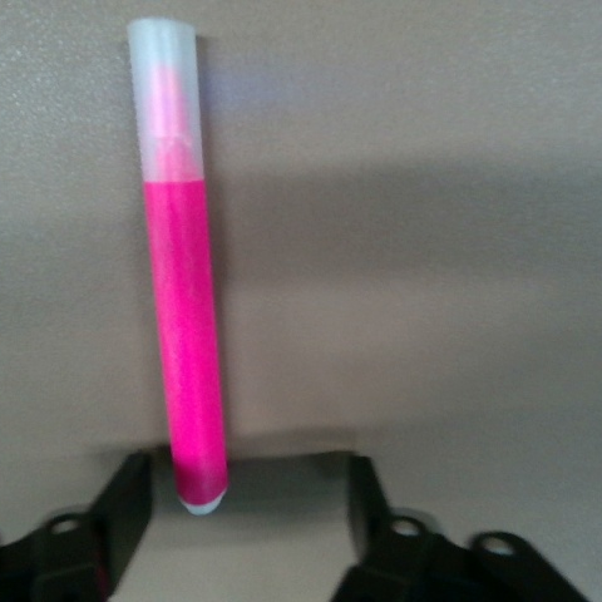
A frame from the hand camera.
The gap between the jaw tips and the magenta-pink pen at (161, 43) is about 5.2 inches.
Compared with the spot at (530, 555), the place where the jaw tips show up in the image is higher.
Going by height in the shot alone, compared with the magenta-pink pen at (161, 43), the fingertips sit lower.
